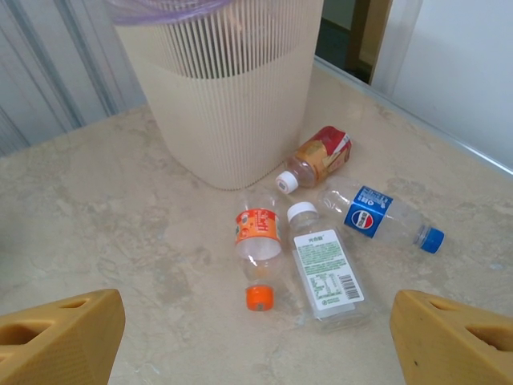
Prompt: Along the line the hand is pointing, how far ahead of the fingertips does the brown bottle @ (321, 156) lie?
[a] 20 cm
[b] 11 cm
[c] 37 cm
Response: [c] 37 cm

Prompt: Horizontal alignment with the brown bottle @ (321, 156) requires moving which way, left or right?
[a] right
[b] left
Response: [a] right

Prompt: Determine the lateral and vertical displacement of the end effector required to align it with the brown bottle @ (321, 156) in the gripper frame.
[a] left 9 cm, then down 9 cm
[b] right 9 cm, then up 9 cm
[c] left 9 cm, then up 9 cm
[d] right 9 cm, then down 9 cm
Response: [d] right 9 cm, then down 9 cm

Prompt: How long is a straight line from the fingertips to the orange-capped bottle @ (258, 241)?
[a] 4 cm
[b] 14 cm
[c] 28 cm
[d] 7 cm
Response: [c] 28 cm

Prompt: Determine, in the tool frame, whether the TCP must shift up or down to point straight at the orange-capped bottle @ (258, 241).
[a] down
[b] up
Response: [a] down

